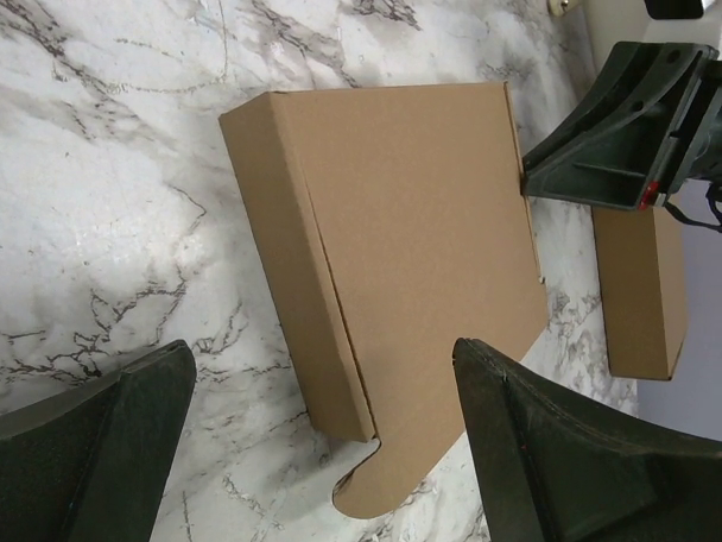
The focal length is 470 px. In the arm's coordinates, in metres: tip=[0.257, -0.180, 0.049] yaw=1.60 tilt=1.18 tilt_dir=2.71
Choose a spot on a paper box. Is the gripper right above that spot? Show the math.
Paper box: at (401, 263)
Spot straight below the gripper: (248, 347)
Gap right in the image ≈ 0.053 m
Gap up in the image ≈ 0.035 m
Image right, in the arm's axes = (cos(yaw), sin(yaw)) = (cos(1.60), sin(1.60)) = (-0.029, 1.000)
Image up, in the arm's axes = (-sin(yaw), cos(yaw)) = (-1.000, -0.029)
Move = gap right × image right + gap up × image up = 0.053 × (-0.029, 1.000) + 0.035 × (-1.000, -0.029) = (-0.037, 0.052) m
Target = tip + move = (0.257, -0.180) + (-0.037, 0.052) = (0.220, -0.128) m
Length of the move = √((-0.037)² + 0.052²) = 0.064 m
Lined up (within 0.02 m)? 0.064 ≥ 0.02, so no
